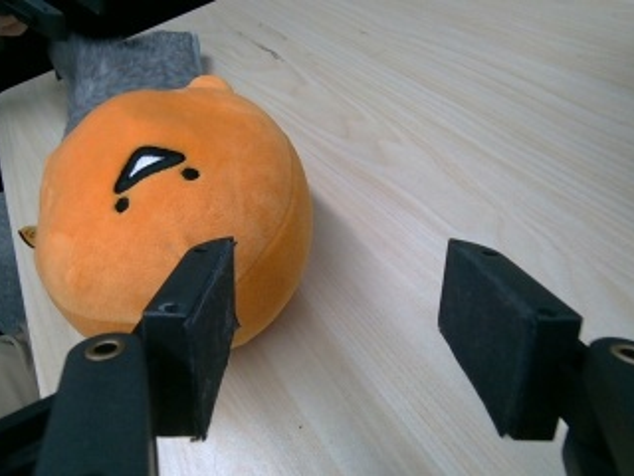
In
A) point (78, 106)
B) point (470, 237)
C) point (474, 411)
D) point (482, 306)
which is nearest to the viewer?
point (482, 306)

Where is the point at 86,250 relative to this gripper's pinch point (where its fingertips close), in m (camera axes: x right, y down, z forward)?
(-0.086, -0.002, 0.037)

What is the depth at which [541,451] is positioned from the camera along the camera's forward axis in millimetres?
166

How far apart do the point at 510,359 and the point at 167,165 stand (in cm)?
12.6

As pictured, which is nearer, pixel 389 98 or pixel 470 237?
pixel 470 237

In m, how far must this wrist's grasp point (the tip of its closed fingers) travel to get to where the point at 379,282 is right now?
0.118

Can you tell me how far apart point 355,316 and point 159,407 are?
0.494 feet

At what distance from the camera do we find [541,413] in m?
0.076

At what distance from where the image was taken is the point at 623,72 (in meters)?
0.311

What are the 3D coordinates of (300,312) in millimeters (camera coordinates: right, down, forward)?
(-9, 38, 221)

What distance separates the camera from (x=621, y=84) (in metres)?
0.303

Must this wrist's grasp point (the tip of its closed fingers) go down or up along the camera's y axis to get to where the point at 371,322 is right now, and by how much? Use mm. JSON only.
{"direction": "down", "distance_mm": 35}

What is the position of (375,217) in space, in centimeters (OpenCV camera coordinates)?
(3.4, -1.2, 25.7)

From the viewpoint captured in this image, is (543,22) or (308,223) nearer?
(308,223)

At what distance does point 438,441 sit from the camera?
173mm

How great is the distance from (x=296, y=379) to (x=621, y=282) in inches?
6.24

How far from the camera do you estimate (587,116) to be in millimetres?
287

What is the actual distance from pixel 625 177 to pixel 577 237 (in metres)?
0.055

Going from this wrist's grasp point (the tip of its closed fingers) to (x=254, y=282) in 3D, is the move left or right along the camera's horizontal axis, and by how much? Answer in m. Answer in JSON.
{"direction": "left", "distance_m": 0.027}

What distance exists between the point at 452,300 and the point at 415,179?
17.8cm

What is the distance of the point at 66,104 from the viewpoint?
416mm

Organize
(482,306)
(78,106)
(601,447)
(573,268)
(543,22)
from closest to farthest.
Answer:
1. (601,447)
2. (482,306)
3. (573,268)
4. (78,106)
5. (543,22)

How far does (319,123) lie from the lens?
0.327m

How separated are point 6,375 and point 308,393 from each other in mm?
256

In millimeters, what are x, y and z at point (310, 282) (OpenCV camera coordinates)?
(-4, 24, 233)

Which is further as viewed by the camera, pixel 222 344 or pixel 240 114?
pixel 240 114

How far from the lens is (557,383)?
7.4cm
